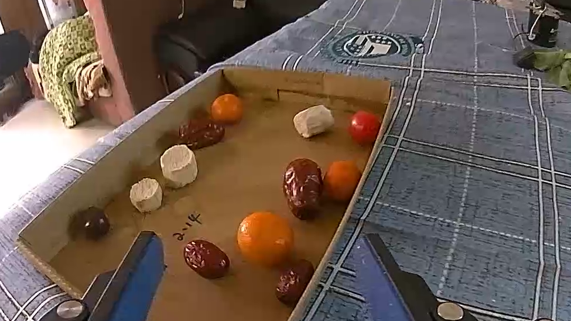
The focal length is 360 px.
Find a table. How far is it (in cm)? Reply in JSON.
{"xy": [527, 208], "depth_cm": 22.2}
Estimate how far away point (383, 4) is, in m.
0.637
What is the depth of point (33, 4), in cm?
262.9
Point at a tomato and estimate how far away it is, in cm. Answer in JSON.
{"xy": [364, 126], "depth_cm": 30.4}
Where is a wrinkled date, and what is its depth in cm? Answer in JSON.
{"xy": [303, 188], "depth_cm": 24.6}
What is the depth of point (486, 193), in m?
0.245
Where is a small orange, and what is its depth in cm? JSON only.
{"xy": [226, 108], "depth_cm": 36.6}
